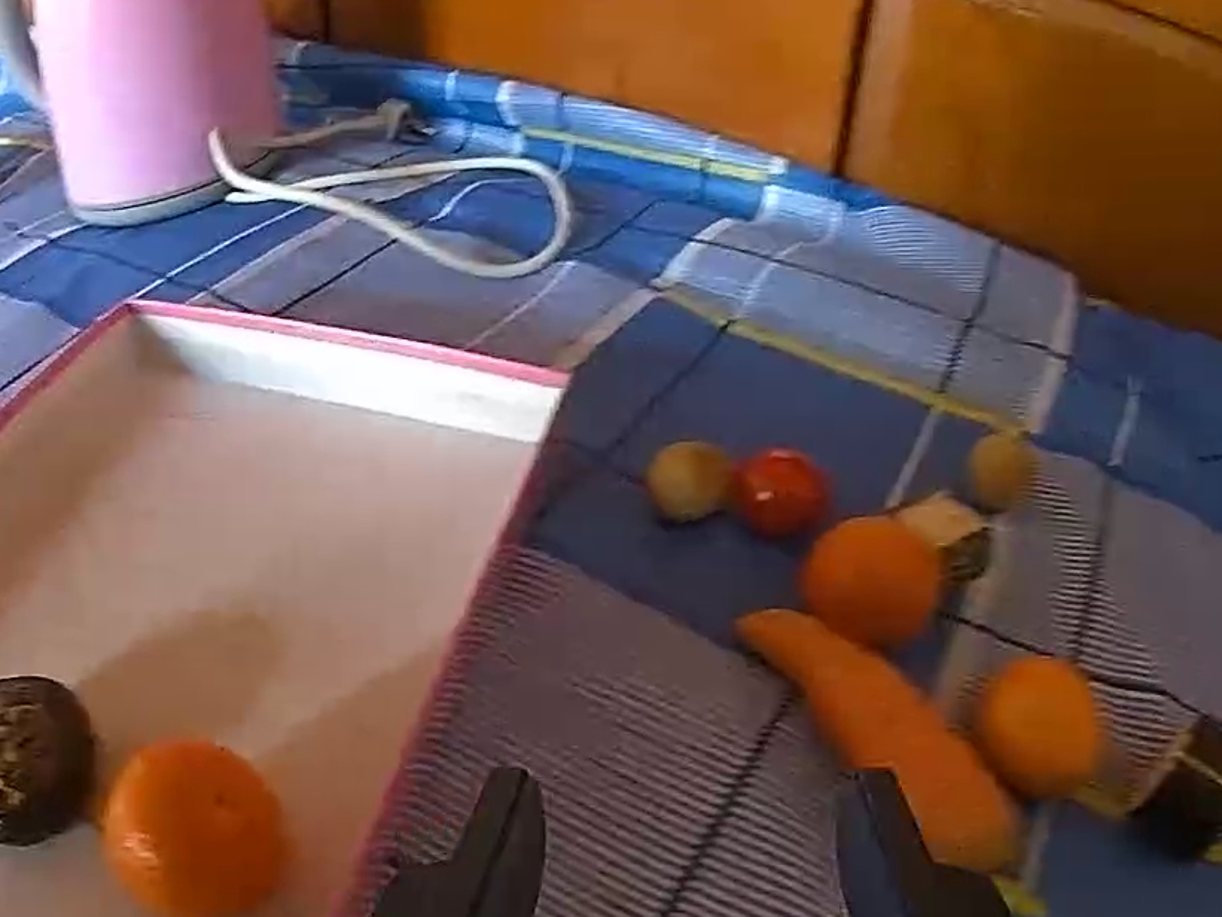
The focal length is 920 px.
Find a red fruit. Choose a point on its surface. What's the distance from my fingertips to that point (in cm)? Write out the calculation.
Where the fingertips would meet: at (696, 797), depth ≈ 12.9 cm
Red fruit: at (785, 489), depth ≈ 28.9 cm
Ahead = object depth - fingertip depth = 28.9 - 12.9 = 16.0 cm
Right of the fingertips ≈ 2.9 cm
Down from the fingertips ≈ -5.4 cm
Total distance = √(ahead² + right² + down²) = √(16.0² + 2.9² + (-5.4)²) = 17.1 cm
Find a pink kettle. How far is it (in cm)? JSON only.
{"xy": [143, 0], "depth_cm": 34.8}
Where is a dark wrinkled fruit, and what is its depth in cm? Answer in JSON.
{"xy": [23, 758], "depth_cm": 16.9}
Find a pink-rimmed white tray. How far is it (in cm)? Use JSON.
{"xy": [353, 371], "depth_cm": 30.1}
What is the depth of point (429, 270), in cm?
39.1
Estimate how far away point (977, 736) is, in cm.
23.9
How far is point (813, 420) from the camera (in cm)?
34.6
